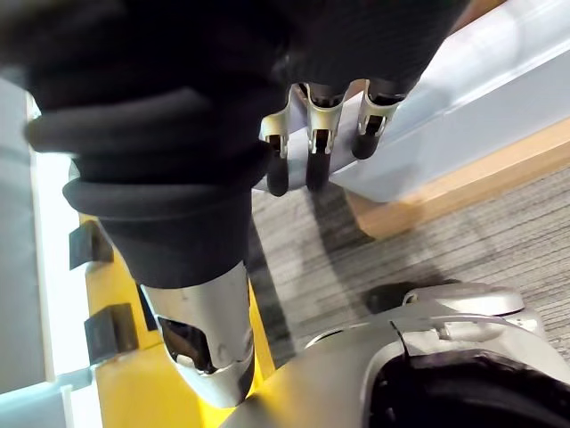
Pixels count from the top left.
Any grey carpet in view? Yep
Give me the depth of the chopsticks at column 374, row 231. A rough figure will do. I can't see the chopsticks here.
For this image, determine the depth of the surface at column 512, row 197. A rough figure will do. 0.52 m
